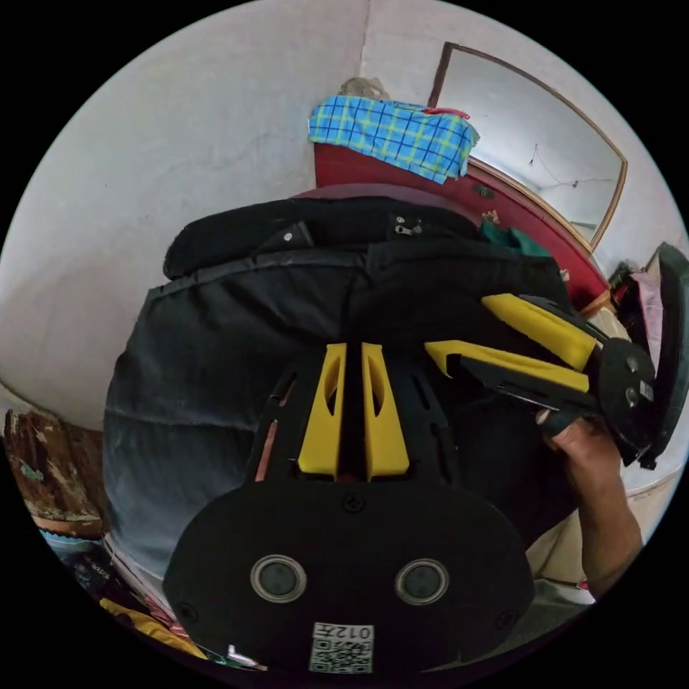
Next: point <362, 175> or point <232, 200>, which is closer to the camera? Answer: point <232, 200>
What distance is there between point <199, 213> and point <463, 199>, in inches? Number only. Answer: 60.3
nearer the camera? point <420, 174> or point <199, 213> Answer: point <199, 213>
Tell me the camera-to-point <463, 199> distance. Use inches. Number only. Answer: 37.5
